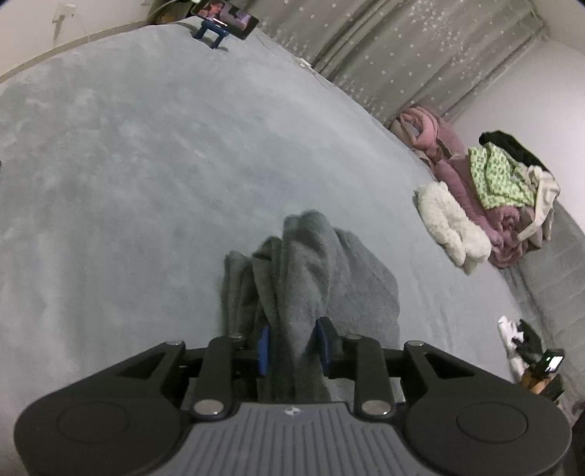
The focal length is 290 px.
Q1. is the starred curtain at column 422, row 47 closer than 80 cm to the camera
(Y/N)
A1. N.

Q2. Is it more than 100 cm from the camera to the point at column 368, row 220? (Y/N)
A2. N.

Q3. depth from camera for the blue stand at column 212, row 27
No need to be exact. Use a full sentence.
A3. In this image, the depth of the blue stand at column 212, row 27 is roughly 52 cm.

Q4. Which is nearer to the camera, would you say: the point at column 127, row 111 or the grey fleece garment at column 316, row 273? Use a full sentence.
A4. Weighing the point at column 127, row 111 against the grey fleece garment at column 316, row 273 for camera distance, the nearer is the grey fleece garment at column 316, row 273.

Q5. The point at column 368, row 220 from the blue stand at column 212, row 27, distance? No need to be exact. Use a full sentence.
A5. Measured in 3D, the distance from the point at column 368, row 220 to the blue stand at column 212, row 27 is 58 cm.

Q6. Going by depth from the camera, is the point at column 456, row 172 the nearer one relative to the pale grey bed cover at column 136, row 163? (Y/N)
A6. N.

Q7. Depth estimate for the point at column 292, row 250, please. No need to be exact. Use a full sentence.
A7. The distance between the lens and the point at column 292, row 250 is 15 cm.

